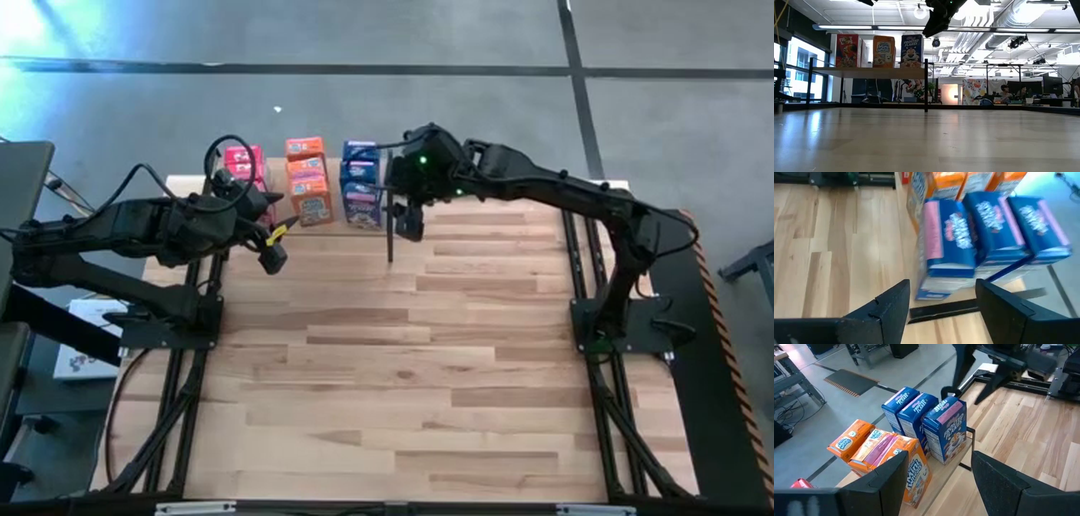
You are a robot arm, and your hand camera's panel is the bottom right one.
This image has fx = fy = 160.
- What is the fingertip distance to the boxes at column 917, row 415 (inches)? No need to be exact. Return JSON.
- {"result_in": 6}
